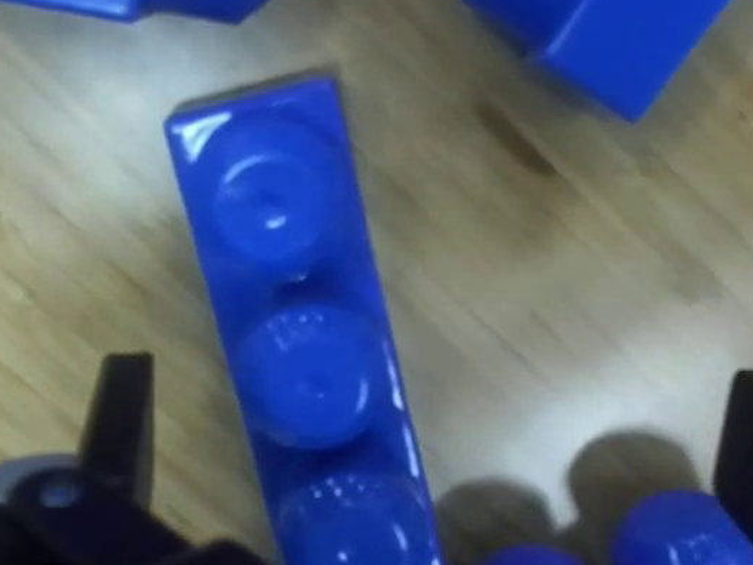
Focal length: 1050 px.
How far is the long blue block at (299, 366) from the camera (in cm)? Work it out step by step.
Actual span ≈ 2.8 cm
Edge pixels: (233, 381), (393, 345)
Span in the image = √((393 - 233)² + (381 - 345)²) = 164 px
Depth = focal length × actual span / span in the image = 1050 × 2.8 / 164 = 17.9 cm
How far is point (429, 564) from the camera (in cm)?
19.9
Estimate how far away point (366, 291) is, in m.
0.187
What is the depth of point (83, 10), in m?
0.165
